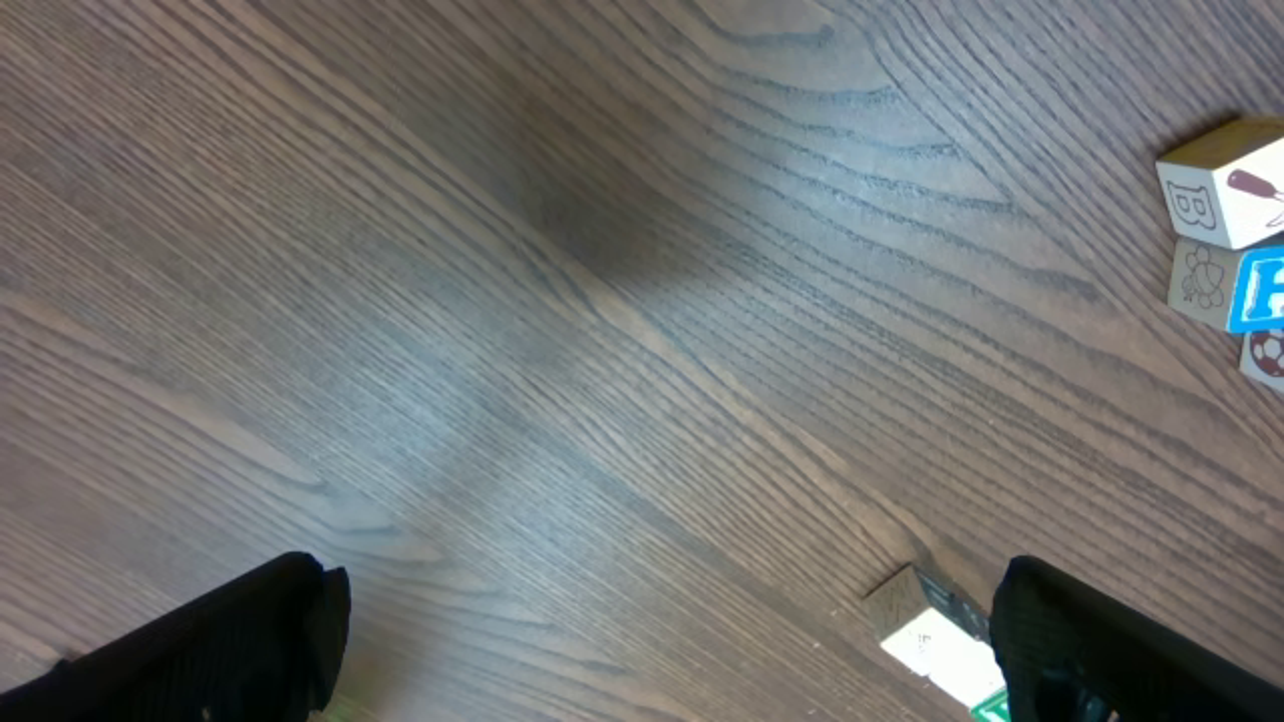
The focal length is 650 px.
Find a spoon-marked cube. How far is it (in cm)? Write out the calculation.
Location: (1228, 281)
Edges: (1224, 329), (1228, 249)
Size in pixels = sqrt((1228 - 1224)^2 + (329 - 249)^2) = 80 px
Actual size: about 2.8 cm
Depth = focal length * actual size / size in pixels = 650 * 2.8 / 80 = 22.7 cm
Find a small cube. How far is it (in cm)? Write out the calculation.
Location: (1224, 171)
Edges: (1220, 129), (1220, 245)
Size in pixels = 245 - 129 = 116 px
Actual size: about 4.0 cm
Depth = focal length * actual size / size in pixels = 650 * 4.0 / 116 = 22.4 cm
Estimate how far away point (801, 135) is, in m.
0.236
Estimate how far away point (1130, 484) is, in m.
0.286
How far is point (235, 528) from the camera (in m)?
0.319
